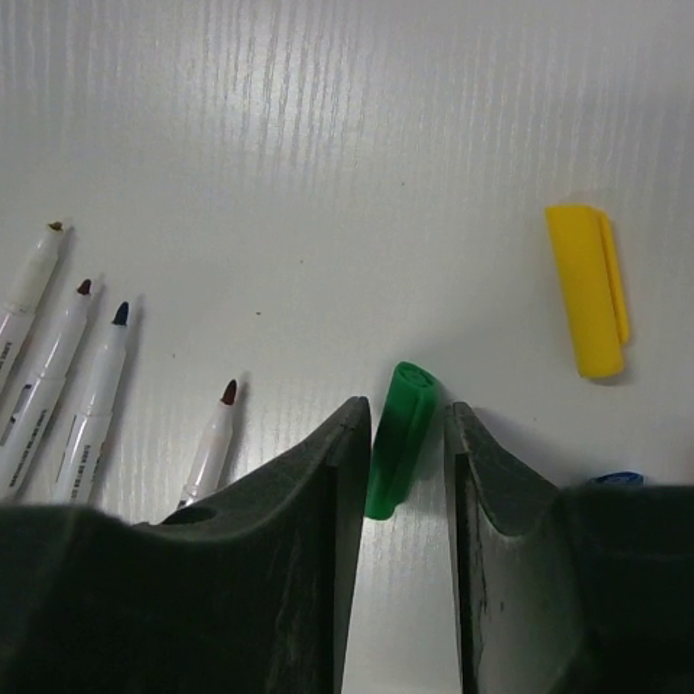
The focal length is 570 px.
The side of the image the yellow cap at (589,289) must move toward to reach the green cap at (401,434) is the left.
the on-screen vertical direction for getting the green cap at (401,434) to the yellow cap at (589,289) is up
